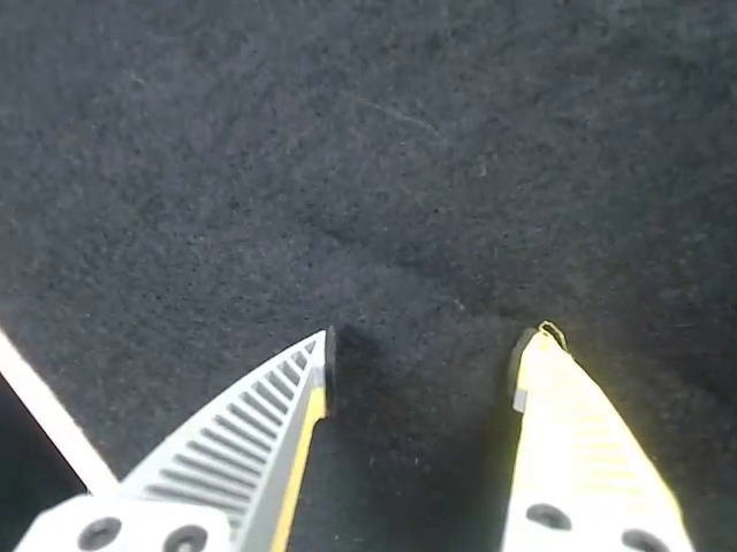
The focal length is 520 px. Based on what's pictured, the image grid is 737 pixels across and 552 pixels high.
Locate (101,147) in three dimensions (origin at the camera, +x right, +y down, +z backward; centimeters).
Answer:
(-6.1, -2.9, -12.7)

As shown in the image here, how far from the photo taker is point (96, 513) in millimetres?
71

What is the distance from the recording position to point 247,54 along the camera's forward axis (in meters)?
0.117

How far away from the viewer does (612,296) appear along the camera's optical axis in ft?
0.376

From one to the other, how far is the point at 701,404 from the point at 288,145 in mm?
109

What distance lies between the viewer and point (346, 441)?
0.430 ft

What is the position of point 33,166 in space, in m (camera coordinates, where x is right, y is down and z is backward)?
(-0.080, -0.026, -0.131)

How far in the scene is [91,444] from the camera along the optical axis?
0.468ft

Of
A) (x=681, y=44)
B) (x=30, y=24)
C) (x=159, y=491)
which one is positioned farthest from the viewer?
(x=30, y=24)

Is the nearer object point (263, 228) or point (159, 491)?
point (159, 491)

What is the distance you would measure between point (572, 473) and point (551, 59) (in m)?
0.079

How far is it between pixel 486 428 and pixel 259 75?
0.318ft

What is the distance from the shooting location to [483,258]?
11.7 centimetres

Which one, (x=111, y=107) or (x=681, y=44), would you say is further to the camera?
(x=111, y=107)

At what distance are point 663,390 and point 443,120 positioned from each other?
77 millimetres

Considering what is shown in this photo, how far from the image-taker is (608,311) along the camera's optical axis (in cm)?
11.5

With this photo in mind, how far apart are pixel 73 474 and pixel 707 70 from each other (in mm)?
181

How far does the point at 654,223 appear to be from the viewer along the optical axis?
110 mm

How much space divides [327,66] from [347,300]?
53mm

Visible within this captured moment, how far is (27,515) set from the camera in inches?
5.90

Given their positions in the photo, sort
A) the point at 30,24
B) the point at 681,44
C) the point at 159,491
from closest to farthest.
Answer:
1. the point at 159,491
2. the point at 681,44
3. the point at 30,24

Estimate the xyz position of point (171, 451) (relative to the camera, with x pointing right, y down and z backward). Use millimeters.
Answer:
(-31, 30, -87)

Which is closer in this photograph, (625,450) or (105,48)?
(625,450)
